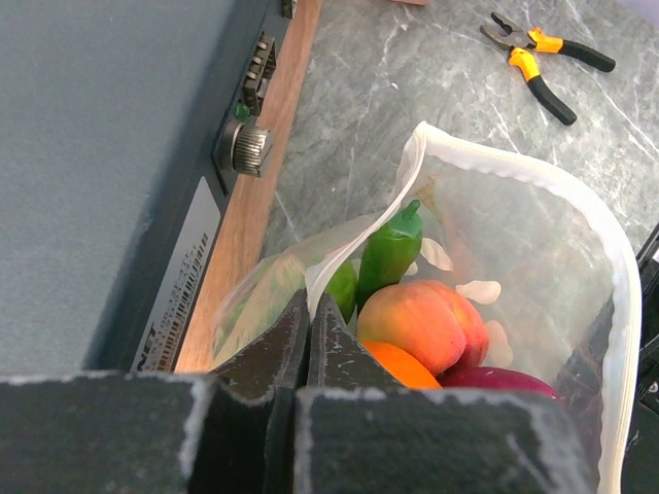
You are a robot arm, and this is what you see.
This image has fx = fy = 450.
> Checking: how far is point (401, 328) from my camera right now?
a: 11.3 cm b: 52.9 cm c: 24.4 cm
c
> How far does point (622, 136) sit from point (607, 91)?
a: 5.3 cm b: 27.9 cm c: 16.0 cm d: 9.2 cm
a
> How far into the scene is point (528, 53), counting from the camera?
a: 21.4 cm b: 44.4 cm
b
